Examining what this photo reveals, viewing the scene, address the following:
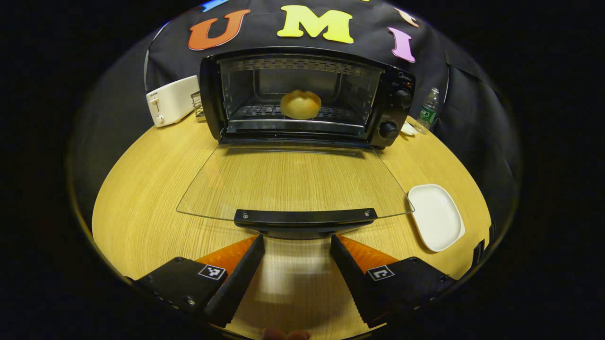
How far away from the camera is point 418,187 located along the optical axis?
0.20 meters

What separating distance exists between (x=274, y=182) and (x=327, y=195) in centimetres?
7.3

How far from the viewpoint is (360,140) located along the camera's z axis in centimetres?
25.3

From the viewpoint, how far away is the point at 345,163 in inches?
9.55

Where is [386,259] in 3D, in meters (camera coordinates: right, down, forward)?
(0.064, 0.074, 0.083)

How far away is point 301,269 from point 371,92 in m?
0.29

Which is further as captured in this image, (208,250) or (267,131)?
(267,131)

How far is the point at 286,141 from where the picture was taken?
0.24m

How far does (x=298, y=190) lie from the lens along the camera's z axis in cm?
19.7

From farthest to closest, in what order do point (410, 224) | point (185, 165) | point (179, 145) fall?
point (179, 145) → point (185, 165) → point (410, 224)

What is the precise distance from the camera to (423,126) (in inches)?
14.89

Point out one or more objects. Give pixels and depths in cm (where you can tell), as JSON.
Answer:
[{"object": "lowered oven door", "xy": [293, 179], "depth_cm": 21.0}, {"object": "table", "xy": [142, 189]}]

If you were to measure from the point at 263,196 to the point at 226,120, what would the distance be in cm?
16.4

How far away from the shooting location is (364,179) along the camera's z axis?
21.8 centimetres

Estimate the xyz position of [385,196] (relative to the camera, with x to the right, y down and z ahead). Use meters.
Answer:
(0.123, 0.038, 0.195)

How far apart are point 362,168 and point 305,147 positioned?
108 millimetres

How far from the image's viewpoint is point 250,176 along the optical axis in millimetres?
208

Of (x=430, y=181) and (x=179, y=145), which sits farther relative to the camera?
(x=179, y=145)
